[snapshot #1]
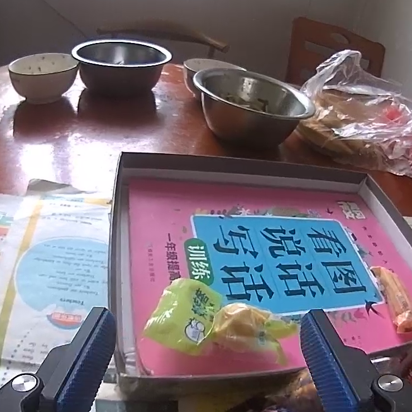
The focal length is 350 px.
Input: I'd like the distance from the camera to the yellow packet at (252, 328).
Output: Looks like 0.211 m.
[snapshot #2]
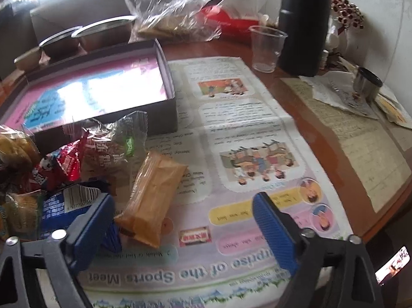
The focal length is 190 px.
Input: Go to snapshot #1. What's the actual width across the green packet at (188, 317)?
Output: 0.038 m or so.
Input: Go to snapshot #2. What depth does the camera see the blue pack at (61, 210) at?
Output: Its depth is about 0.111 m.
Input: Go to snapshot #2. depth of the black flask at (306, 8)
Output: 0.199 m.
